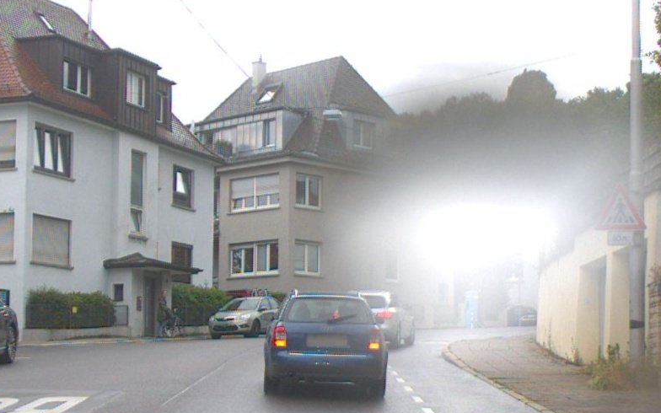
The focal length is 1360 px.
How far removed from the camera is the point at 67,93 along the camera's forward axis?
163 ft

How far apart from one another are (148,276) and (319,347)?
33.9 m

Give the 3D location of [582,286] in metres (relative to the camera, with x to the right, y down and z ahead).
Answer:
(5.24, 1.59, 28.28)

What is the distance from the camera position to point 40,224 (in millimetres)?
46863

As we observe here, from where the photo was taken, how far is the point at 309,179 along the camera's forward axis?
64803 millimetres

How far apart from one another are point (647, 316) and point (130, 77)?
33251 millimetres

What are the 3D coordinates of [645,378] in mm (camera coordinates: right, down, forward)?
(4952, 2572, 21234)

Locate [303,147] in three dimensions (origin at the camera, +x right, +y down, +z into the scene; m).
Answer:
(-1.34, -2.72, 66.24)

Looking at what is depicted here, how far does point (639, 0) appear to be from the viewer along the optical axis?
2234 centimetres

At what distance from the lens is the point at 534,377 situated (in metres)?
24.0

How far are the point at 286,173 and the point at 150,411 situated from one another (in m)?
47.8

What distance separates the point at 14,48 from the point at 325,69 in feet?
82.8

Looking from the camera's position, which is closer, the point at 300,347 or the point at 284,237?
the point at 300,347

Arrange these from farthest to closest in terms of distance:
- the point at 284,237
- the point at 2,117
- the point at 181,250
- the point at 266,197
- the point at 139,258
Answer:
the point at 266,197
the point at 284,237
the point at 181,250
the point at 139,258
the point at 2,117

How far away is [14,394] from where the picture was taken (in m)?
19.0

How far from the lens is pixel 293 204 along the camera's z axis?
63.8m

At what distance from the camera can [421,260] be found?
70046 millimetres

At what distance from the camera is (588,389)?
2062cm

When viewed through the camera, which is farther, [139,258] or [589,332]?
[139,258]

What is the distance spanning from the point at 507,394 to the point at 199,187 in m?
38.1

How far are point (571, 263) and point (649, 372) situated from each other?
27.9ft

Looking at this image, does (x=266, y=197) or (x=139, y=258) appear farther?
(x=266, y=197)

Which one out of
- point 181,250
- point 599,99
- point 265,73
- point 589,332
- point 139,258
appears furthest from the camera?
point 265,73
